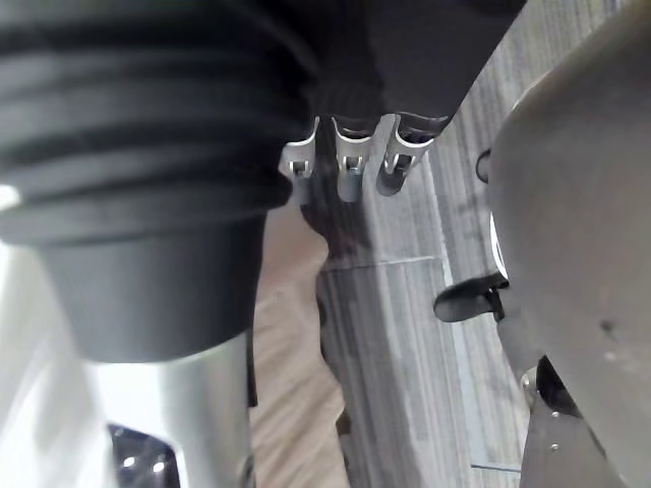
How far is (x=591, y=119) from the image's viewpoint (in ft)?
0.387

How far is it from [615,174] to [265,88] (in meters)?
0.133

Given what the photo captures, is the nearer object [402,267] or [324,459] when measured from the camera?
[324,459]

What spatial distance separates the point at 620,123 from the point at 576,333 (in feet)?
0.293

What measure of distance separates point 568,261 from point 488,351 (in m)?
0.548

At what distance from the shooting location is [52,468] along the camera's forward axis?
18.7cm

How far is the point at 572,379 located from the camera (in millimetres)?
154

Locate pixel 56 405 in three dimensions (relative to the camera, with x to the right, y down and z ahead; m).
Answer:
(-0.164, 0.094, 0.191)

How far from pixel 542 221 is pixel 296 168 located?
0.120m

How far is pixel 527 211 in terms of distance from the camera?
0.502ft

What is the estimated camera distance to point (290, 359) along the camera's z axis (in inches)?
16.81

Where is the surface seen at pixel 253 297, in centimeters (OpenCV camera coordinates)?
(-1.4, 1.0, 7.0)

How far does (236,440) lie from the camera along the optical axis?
6.6 centimetres

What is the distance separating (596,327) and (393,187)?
0.117m

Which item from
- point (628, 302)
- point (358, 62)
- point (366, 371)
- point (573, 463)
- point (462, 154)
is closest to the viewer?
point (358, 62)

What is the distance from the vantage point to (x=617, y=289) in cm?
11.6

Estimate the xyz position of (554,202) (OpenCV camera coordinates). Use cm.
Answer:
(10.6, -2.4, 13.6)

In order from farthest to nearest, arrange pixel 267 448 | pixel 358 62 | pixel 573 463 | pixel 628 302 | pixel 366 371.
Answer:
1. pixel 366 371
2. pixel 267 448
3. pixel 573 463
4. pixel 628 302
5. pixel 358 62

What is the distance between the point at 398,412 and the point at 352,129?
75.3 cm

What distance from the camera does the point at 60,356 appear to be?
0.635 feet

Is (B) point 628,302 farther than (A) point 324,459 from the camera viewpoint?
No

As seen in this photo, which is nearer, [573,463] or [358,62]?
[358,62]

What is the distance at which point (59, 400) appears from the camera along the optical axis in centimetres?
19.2
